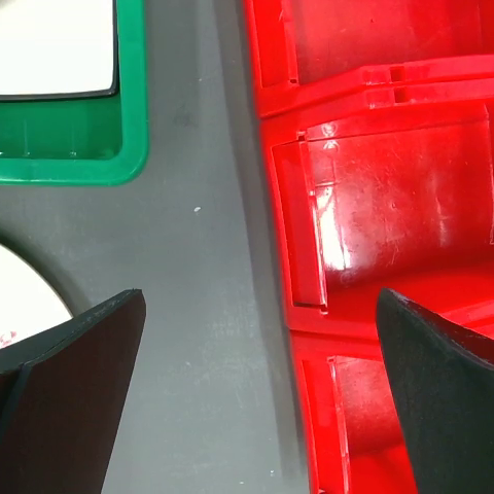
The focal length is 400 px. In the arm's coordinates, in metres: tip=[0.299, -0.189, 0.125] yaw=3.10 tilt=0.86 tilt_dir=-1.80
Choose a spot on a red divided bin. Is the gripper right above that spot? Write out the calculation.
Red divided bin: at (424, 175)
Where the gripper would land: (223, 273)
Error right in the image ≈ 0.137 m
Error up in the image ≈ 0.064 m
Image right, in the arm's axes = (cos(yaw), sin(yaw)) = (cos(3.10), sin(3.10)) = (-0.999, 0.042)
Image up, in the arm's axes = (-sin(yaw), cos(yaw)) = (-0.042, -0.999)
Move = error right × image right + error up × image up = 0.137 × (-0.999, 0.042) + 0.064 × (-0.042, -0.999) = (-0.140, -0.058) m
Goal = tip + move = (0.299, -0.189) + (-0.140, -0.058) = (0.159, -0.247) m
Length of the move = √((-0.140)² + (-0.058)²) = 0.152 m
Lined up (within 0.02 m)? 0.152 ≥ 0.02, so no
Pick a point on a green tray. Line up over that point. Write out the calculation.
Green tray: at (87, 141)
Where the gripper would land: (223, 273)
Error right in the image ≈ -0.079 m
Error up in the image ≈ 0.078 m
Image right, in the arm's axes = (cos(yaw), sin(yaw)) = (cos(3.10), sin(3.10)) = (-0.999, 0.042)
Image up, in the arm's axes = (-sin(yaw), cos(yaw)) = (-0.042, -0.999)
Move = error right × image right + error up × image up = -0.079 × (-0.999, 0.042) + 0.078 × (-0.042, -0.999) = (0.076, -0.081) m
Goal = tip + move = (0.299, -0.189) + (0.076, -0.081) = (0.375, -0.270) m
Length of the move = √(0.076² + (-0.081)²) = 0.111 m
Lined up already (within 0.02 m)? 0.111 ≥ 0.02, so no
